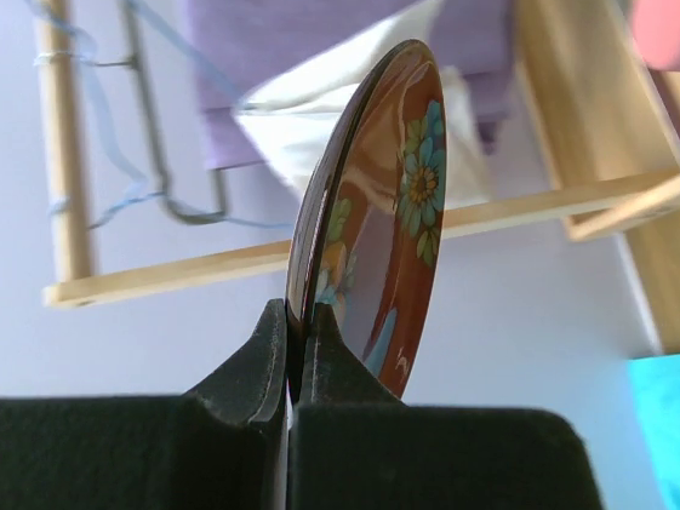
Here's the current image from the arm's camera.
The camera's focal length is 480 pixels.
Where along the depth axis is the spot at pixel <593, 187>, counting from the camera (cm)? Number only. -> 42.5
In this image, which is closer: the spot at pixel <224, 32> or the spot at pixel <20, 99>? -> spot at pixel <224, 32>
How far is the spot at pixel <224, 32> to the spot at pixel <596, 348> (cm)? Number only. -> 51.9
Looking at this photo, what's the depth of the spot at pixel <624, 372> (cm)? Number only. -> 52.8
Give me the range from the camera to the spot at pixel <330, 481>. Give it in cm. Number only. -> 3.0
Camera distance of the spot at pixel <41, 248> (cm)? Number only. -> 55.1
